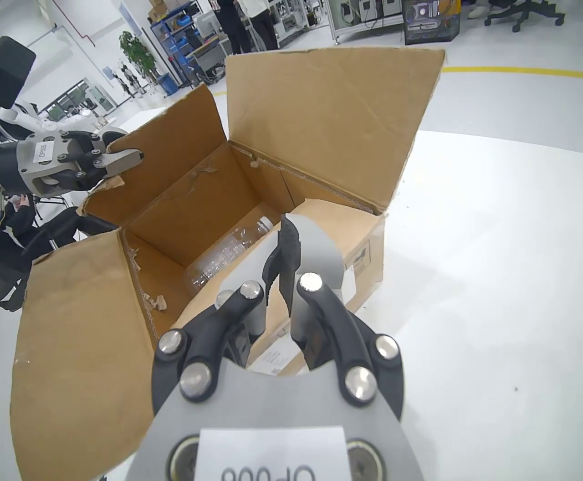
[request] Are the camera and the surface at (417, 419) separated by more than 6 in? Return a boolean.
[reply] True
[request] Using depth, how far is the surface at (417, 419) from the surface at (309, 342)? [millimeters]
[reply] Around 235 mm.
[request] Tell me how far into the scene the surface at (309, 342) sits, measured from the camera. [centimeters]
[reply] Around 8.6 cm.
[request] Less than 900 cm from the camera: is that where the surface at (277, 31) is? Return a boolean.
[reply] True
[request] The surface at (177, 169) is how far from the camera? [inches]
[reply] Around 13.2 in.
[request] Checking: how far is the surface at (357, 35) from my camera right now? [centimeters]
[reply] Around 284.0 cm.
